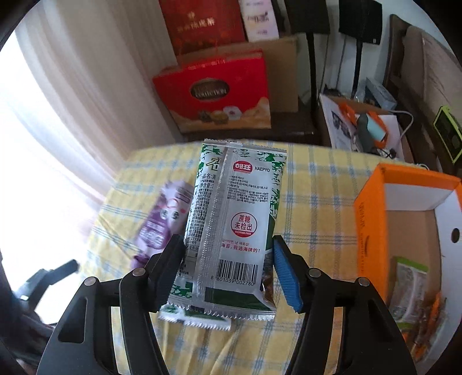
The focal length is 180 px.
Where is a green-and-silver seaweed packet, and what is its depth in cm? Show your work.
Location: (234, 219)
Opposite edges: (187, 223), (272, 235)
Size in pixels = √((272 - 187)² + (235 - 223)²) = 86 px
Real size ≈ 5.7 cm
Depth = focal length · real size / size in pixels = 180 · 5.7 / 86 = 11.9 cm
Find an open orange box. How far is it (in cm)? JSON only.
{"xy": [372, 219], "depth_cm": 11.3}
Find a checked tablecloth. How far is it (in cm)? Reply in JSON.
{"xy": [315, 202], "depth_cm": 18.8}
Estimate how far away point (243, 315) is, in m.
0.094
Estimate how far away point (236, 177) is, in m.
0.129
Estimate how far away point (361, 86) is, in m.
0.607
